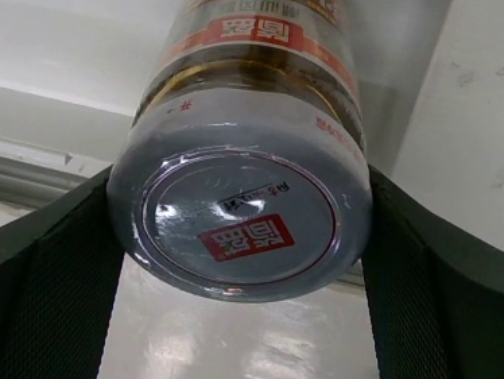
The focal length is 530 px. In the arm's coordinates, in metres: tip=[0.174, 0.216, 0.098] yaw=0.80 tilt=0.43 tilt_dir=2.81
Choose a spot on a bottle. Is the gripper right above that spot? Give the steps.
Bottle: at (241, 193)
Going straight down, the gripper lands at: (244, 176)
Gap right in the image ≈ 0.007 m
Gap up in the image ≈ 0.018 m (measured parallel to the ground, though from here the point appears below the landing spot)
Image right, in the arm's axes = (cos(yaw), sin(yaw)) = (cos(0.80), sin(0.80)) = (0.697, 0.717)
Image up, in the arm's axes = (-sin(yaw), cos(yaw)) = (-0.717, 0.697)
Move = gap right · image right + gap up · image up = 0.007 · (0.697, 0.717) + 0.018 · (-0.717, 0.697) = (-0.008, 0.018) m
Goal = tip + move = (0.174, 0.216) + (-0.008, 0.018) = (0.166, 0.234) m
Distance to move = √((-0.008)² + 0.018²) = 0.01970 m
Lined up (within 0.02 m)? 0.01970 < 0.02, so yes
